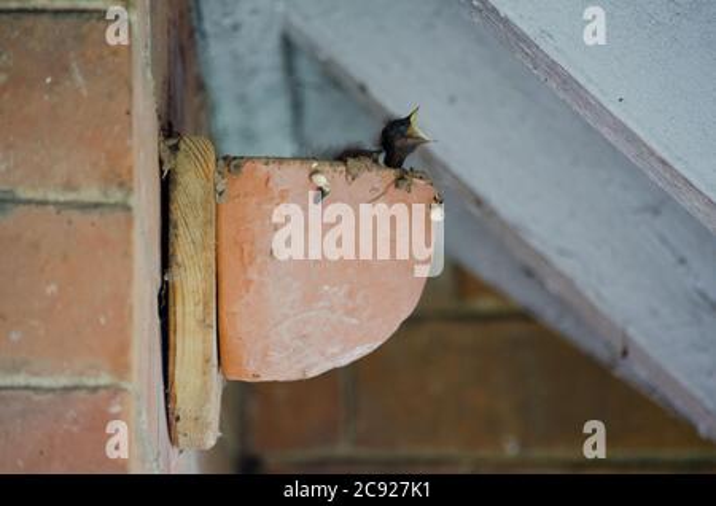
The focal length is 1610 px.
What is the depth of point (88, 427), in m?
0.46
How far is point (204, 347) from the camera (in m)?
0.52
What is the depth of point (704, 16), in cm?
48.5
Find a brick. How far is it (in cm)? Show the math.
Pixel: (293, 414)
Edges: (242, 428), (339, 403)
Span in the image = sqrt((339 - 242)^2 + (428 - 403)^2) = 100 px
Actual span ≈ 6.1 cm
Distance = focal length * actual span / span in the image = 1610 * 6.1 / 100 = 98.2 cm
